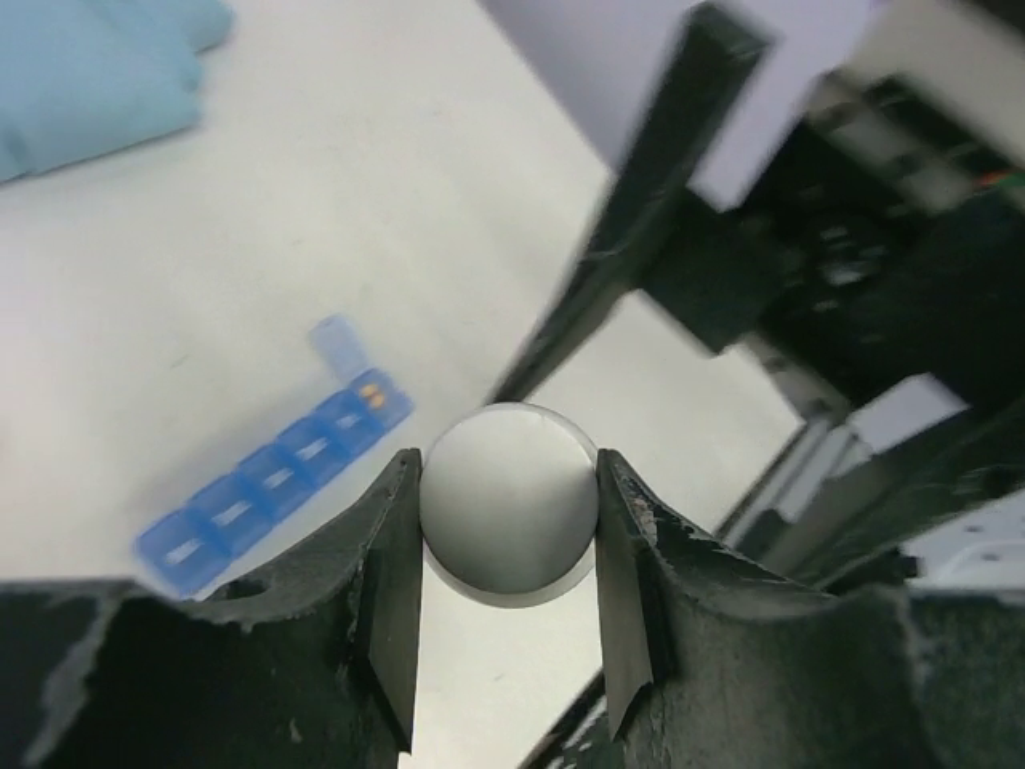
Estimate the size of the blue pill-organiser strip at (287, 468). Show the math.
Actual size ≈ 16.9 cm
Opposite edges: (157, 573), (393, 383)
Apparent size = √((393 − 157)² + (573 − 383)²) = 303 px
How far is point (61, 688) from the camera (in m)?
0.032
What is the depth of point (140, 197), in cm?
40.2
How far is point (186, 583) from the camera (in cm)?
29.8
